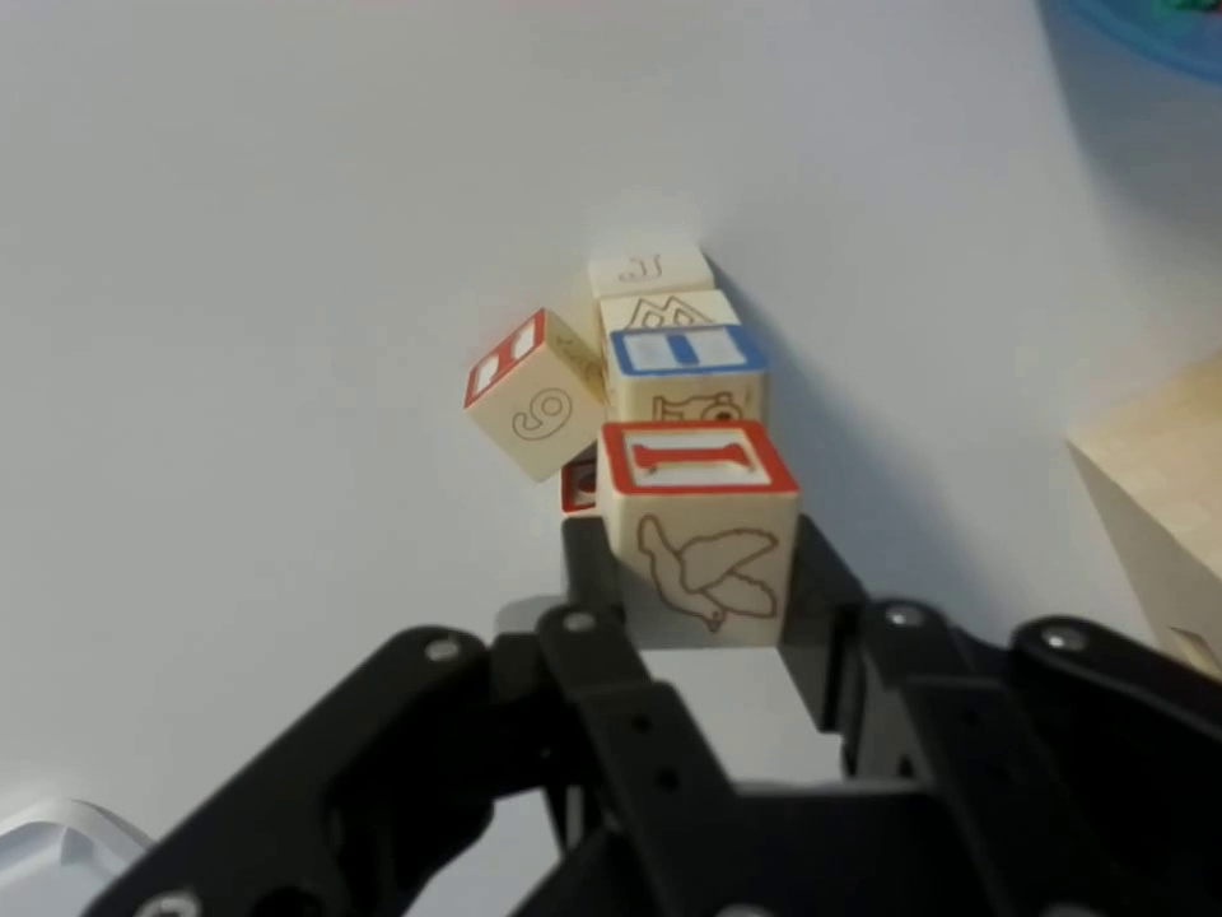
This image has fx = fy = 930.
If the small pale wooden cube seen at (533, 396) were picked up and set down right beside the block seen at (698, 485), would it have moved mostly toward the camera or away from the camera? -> toward the camera
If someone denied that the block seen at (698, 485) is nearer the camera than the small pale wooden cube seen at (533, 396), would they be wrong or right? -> wrong
